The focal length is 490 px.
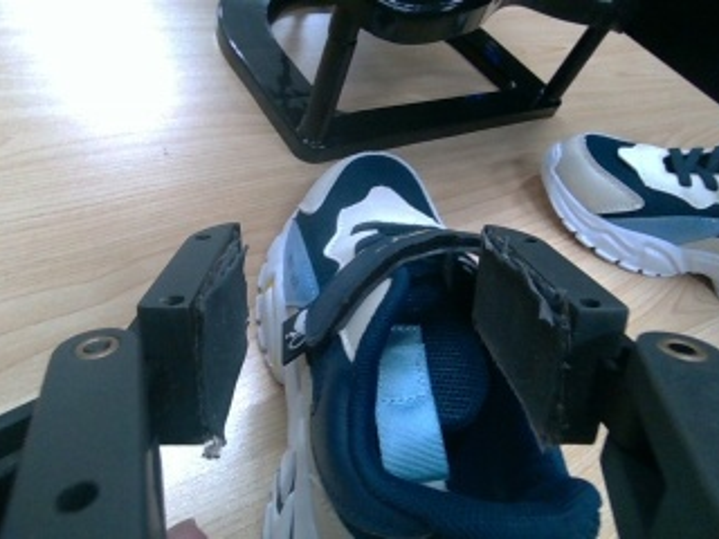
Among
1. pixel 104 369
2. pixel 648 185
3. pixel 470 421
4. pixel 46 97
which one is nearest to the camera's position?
pixel 104 369

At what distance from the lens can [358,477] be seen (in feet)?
0.366

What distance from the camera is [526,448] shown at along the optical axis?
0.440 feet

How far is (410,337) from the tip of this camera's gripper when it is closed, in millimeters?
66

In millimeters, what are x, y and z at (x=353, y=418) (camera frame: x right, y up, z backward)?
(-1, -36, -116)

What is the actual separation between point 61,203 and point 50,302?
57mm

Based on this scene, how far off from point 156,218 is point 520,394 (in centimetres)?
20.3

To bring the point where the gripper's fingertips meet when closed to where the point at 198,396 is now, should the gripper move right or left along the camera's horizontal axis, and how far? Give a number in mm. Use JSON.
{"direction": "left", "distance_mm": 29}

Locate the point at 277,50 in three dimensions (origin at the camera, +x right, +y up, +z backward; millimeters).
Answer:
(-59, 156, -342)

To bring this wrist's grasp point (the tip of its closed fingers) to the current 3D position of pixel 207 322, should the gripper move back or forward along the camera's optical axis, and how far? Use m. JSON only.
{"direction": "back", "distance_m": 0.034}

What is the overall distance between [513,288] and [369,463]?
5.3 cm

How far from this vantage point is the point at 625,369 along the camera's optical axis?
7.6 centimetres

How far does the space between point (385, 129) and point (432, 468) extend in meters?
0.234

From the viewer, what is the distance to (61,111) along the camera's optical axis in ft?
0.858

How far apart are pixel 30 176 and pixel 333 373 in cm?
20.0

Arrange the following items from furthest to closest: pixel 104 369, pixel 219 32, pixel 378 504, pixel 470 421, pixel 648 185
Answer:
pixel 219 32 → pixel 648 185 → pixel 470 421 → pixel 378 504 → pixel 104 369

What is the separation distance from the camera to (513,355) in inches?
3.80

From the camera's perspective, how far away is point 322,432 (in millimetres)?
118

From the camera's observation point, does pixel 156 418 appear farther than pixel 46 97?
No

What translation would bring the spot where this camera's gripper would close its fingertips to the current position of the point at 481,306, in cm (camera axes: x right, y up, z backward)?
(2.5, -0.2, -0.1)

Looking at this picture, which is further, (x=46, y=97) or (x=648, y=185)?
(x=648, y=185)

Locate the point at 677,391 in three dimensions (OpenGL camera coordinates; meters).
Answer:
(0.040, -0.015, -0.063)

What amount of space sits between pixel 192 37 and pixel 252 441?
291mm

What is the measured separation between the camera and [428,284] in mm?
162

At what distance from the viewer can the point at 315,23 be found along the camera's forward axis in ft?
1.336

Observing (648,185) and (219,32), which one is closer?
(648,185)

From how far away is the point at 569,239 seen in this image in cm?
34.1
